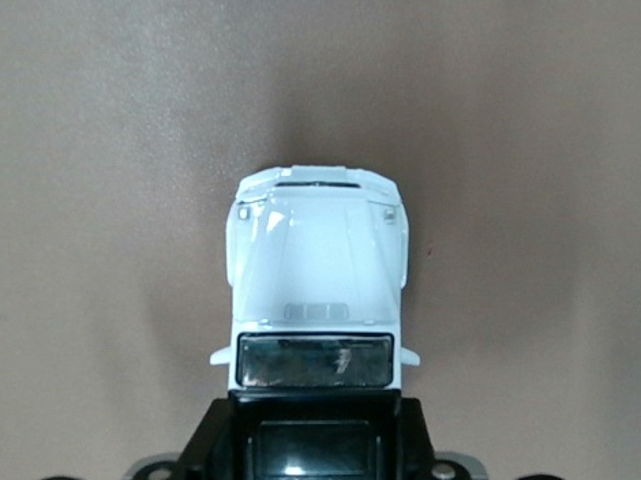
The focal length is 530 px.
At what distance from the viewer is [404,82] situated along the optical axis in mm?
160

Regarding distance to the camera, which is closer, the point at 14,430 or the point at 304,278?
the point at 304,278

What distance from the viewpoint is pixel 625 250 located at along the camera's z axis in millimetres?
178

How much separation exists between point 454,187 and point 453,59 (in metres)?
0.040

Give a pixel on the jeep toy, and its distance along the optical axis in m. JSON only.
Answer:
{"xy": [318, 269], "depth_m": 0.143}

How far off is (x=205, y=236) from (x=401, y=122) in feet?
0.236

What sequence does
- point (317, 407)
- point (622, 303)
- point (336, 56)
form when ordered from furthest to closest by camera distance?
1. point (622, 303)
2. point (336, 56)
3. point (317, 407)

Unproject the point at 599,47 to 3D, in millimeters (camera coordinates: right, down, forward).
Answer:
(88, -61, 159)

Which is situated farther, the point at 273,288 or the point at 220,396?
the point at 220,396

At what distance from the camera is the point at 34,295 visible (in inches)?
6.82

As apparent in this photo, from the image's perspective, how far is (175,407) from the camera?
0.186 m

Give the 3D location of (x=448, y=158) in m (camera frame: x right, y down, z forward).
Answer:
(0.041, -0.026, 0.167)

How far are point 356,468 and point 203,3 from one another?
13.5cm

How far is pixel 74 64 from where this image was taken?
155 mm

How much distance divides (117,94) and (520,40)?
0.403 ft

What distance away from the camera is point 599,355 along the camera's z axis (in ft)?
0.618

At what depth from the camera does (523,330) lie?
0.605 ft

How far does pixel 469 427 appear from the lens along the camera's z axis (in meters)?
0.194
